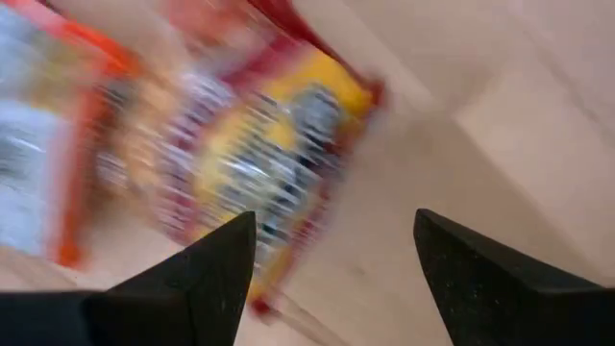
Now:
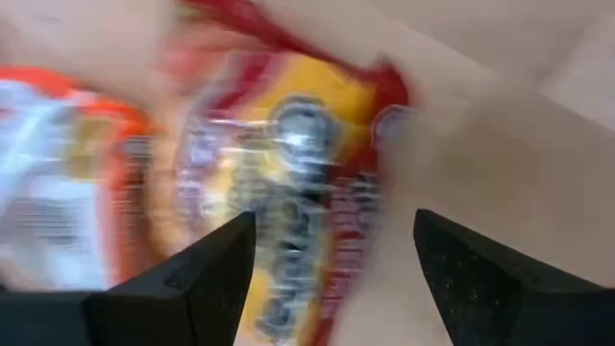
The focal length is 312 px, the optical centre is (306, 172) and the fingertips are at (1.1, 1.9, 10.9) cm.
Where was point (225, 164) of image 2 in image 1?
[231, 122]
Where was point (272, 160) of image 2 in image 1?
[281, 128]
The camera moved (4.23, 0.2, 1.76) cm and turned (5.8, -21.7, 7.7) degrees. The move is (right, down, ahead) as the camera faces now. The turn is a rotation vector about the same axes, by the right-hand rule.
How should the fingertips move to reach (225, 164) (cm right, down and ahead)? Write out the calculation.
In image 1: (231, 122)
Lens distortion: small
With the camera's turn undone = (231, 122) rotated by (-5.8, 21.7, -7.7) degrees = (347, 157)
Parallax in x = 347 - 225 = 122 px
Pixels from centre = 347 - 306 = 41 px
Depth = (focal length · move right - pixels from centre · move ahead) / parallax = (312 · 4.23 - 41 · 1.76) / 122 = (1319.76 - 72.16) / 122 = 1247.6 / 122 = 10.2 cm
Right of the camera = (x - centre x) · depth / focal length = (225 - 306) · 10.2 / 312 = -2.6 cm
Down from the camera = (y - centre y) · depth / focal length = (164 - 172) · 10.2 / 312 = -0.3 cm
From the fingertips = (right, down, depth) - fingertips = (-2.6, -0.3, 10.2) - (1.1, 1.9, 10.9) = (-3.7, -2.2, -0.7) cm
Between the fingers? no
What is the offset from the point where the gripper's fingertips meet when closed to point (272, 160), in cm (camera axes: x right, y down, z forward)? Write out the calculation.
In image 1: (281, 128)
Lens distortion: small
With the camera's turn undone = (281, 128) rotated by (-5.8, 21.7, -7.7) degrees = (398, 155)
Parallax in x = 398 - 272 = 126 px
Pixels from centre = 398 - 306 = 92 px
Depth = (focal length · move right - pixels from centre · move ahead) / parallax = (312 · 4.23 - 92 · 1.76) / 126 = (1319.76 - 161.92) / 126 = 1157.84 / 126 = 9.2 cm
Right of the camera = (x - centre x) · depth / focal length = (272 - 306) · 9.2 / 312 = -1.0 cm
Down from the camera = (y - centre y) · depth / focal length = (160 - 172) · 9.2 / 312 = -0.4 cm
From the fingertips = (right, down, depth) - fingertips = (-1.0, -0.4, 9.2) - (1.1, 1.9, 10.9) = (-2.1, -2.3, -1.7) cm
Between the fingers? no
